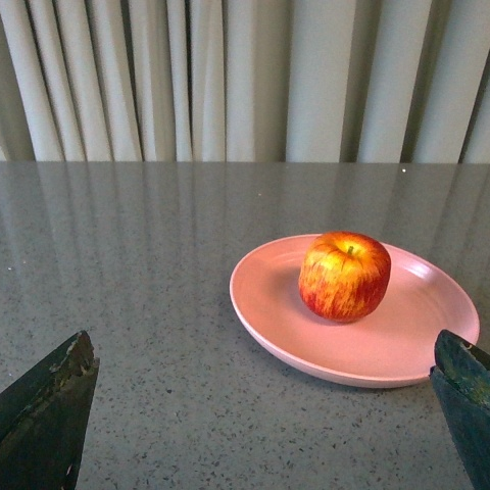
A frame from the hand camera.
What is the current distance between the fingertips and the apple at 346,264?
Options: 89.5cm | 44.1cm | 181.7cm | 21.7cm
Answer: 21.7cm
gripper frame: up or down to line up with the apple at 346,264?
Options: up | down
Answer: down
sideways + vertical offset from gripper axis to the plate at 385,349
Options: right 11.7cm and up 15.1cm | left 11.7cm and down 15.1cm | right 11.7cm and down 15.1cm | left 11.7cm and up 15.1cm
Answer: right 11.7cm and down 15.1cm
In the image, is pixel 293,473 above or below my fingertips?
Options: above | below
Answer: below
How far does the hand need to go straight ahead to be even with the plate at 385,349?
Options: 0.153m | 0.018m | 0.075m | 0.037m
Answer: 0.153m
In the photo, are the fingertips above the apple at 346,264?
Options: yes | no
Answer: no
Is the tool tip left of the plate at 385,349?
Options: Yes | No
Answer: Yes
